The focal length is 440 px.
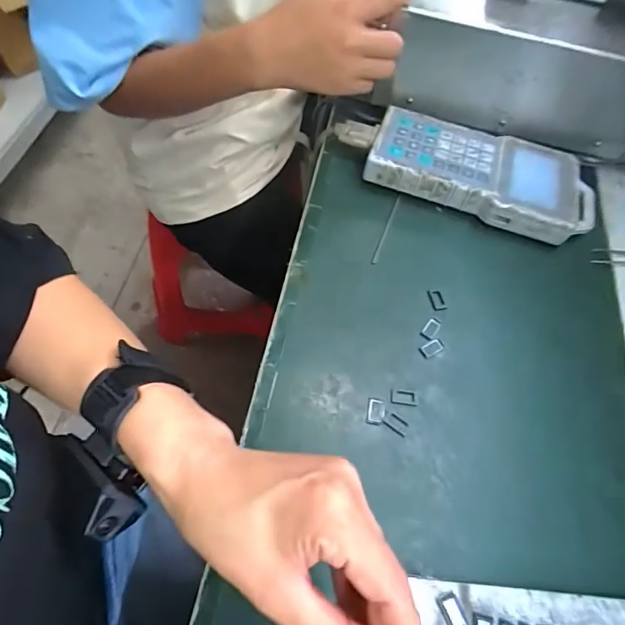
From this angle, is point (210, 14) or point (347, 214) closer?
point (347, 214)

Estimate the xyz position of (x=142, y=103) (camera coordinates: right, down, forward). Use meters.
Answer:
(-0.194, -0.238, 0.505)

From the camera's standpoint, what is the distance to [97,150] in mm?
1324

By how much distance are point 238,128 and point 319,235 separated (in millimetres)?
273

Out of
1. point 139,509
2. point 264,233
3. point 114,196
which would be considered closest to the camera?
point 139,509

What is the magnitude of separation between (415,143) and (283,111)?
0.265 m

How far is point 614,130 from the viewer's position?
454 mm

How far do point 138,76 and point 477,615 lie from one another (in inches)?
21.77

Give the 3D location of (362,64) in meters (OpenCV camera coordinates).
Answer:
(0.047, -0.231, 0.413)

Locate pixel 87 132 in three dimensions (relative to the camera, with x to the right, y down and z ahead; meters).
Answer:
(-0.665, -0.533, 1.310)

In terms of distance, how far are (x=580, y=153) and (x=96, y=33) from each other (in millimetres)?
522

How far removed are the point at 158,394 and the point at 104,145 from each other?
130.0cm

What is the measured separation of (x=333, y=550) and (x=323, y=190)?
346mm

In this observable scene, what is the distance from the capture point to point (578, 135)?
468 mm

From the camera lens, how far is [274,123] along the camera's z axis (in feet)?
2.042

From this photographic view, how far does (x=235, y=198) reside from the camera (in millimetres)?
608

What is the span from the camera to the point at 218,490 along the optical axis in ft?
0.674

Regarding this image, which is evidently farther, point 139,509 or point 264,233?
point 264,233

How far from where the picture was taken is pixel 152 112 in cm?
51.9

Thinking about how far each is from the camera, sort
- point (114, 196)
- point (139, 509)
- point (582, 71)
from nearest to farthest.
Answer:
point (139, 509) < point (582, 71) < point (114, 196)

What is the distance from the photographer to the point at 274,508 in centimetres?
19.4

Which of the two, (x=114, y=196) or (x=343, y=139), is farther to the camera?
(x=114, y=196)

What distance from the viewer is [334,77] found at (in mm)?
412
